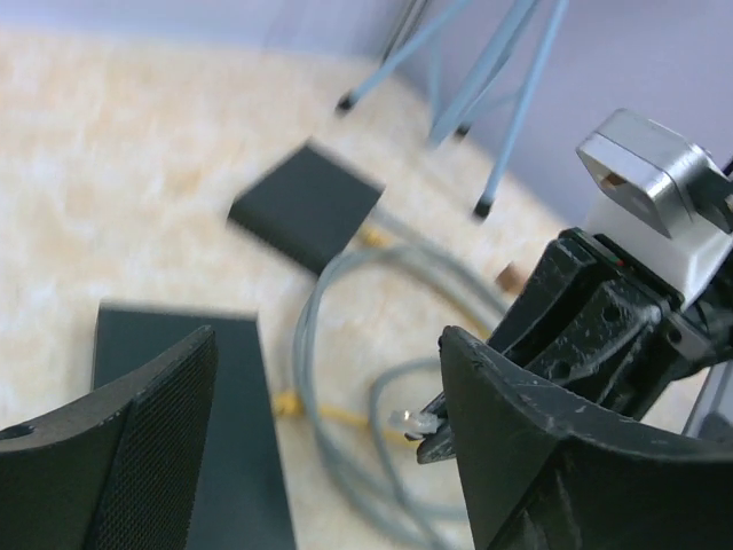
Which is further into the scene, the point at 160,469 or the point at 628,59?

the point at 628,59

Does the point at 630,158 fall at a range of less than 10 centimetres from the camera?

no

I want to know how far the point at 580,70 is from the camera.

76.7 centimetres

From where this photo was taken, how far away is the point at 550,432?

7.7 centimetres

